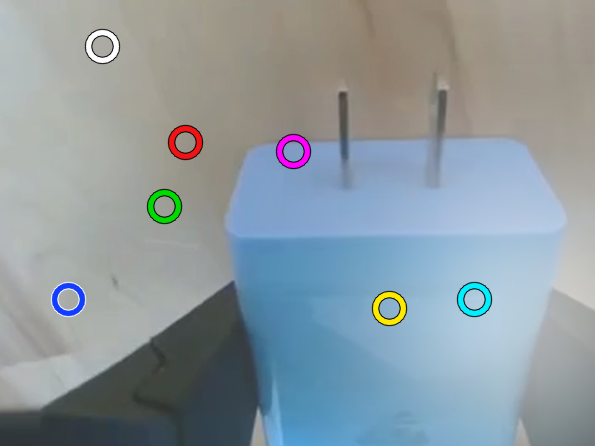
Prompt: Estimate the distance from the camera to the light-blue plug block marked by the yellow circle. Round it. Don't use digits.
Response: eight centimetres

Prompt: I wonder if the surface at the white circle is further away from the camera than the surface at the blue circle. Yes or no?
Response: no

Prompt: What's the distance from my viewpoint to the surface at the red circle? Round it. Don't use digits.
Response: ten centimetres

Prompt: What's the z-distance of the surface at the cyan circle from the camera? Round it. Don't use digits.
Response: eight centimetres

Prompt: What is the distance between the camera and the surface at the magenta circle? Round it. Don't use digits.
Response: nine centimetres

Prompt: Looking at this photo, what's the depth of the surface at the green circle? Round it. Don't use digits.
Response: ten centimetres

